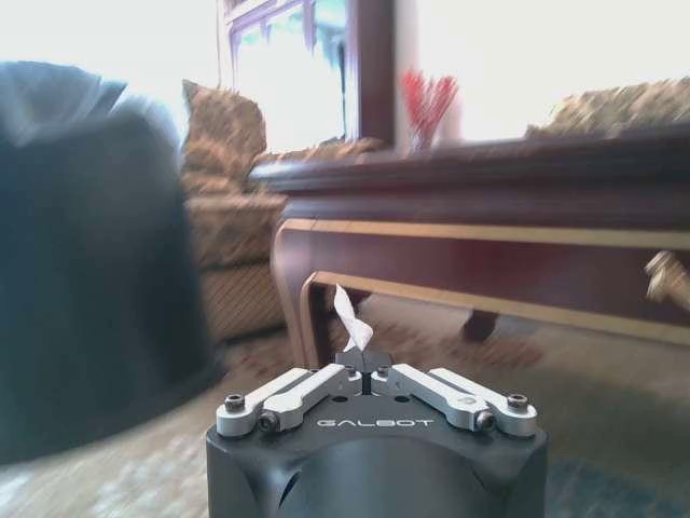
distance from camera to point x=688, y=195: 14.1 in
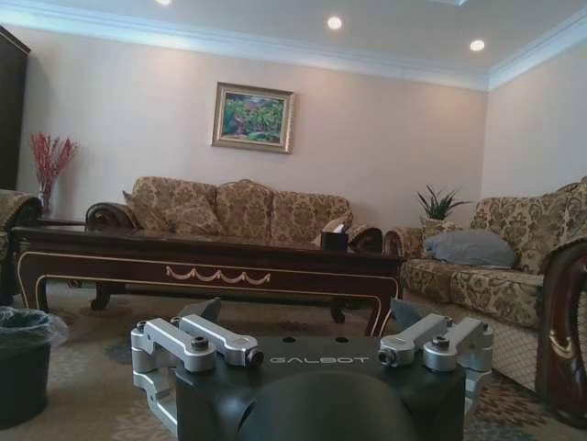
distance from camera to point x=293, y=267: 61.8 in
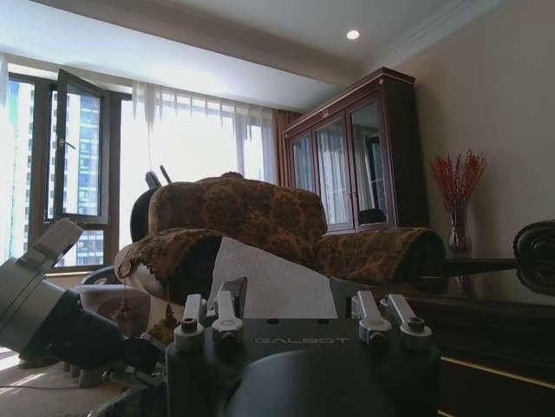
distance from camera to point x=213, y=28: 109.7 in
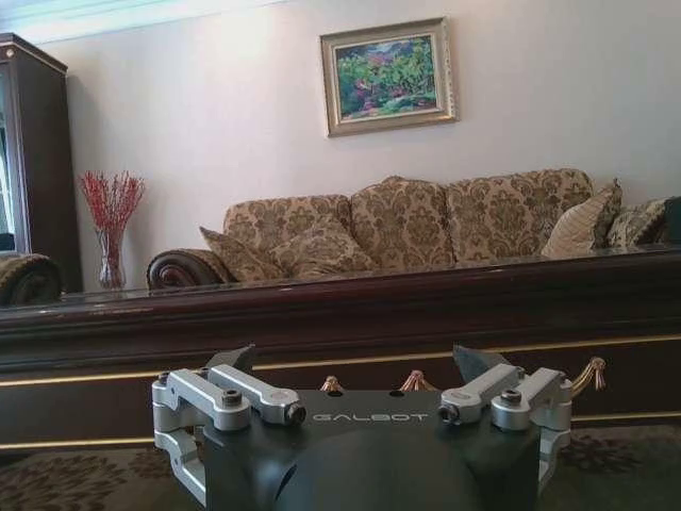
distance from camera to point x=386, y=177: 100.2 in
